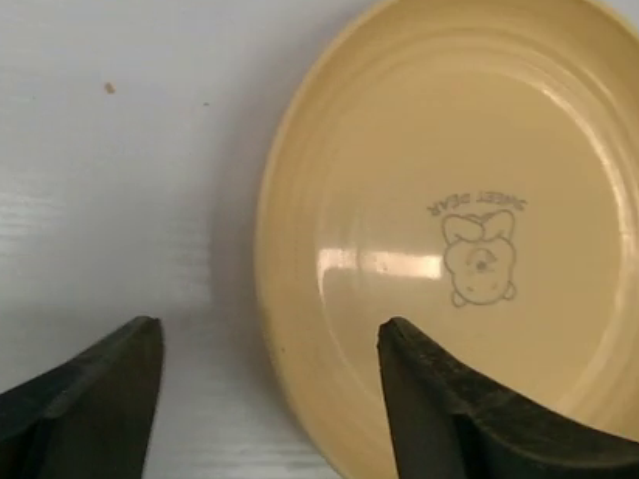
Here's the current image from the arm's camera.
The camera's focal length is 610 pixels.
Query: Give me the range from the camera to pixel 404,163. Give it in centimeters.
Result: Along the camera's viewing axis, pixel 404,163 is 21.8 cm out.
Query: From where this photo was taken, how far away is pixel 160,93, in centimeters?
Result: In this image, the depth of pixel 160,93 is roughly 19.0 cm.
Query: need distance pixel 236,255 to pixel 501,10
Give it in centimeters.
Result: The vector from pixel 236,255 to pixel 501,10 has a length of 12.9 cm.
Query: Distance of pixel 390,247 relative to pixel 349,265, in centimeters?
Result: Measured point to point, pixel 349,265 and pixel 390,247 are 1.7 cm apart.
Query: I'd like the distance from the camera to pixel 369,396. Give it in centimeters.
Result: The camera's distance to pixel 369,396 comes out to 20.9 cm.
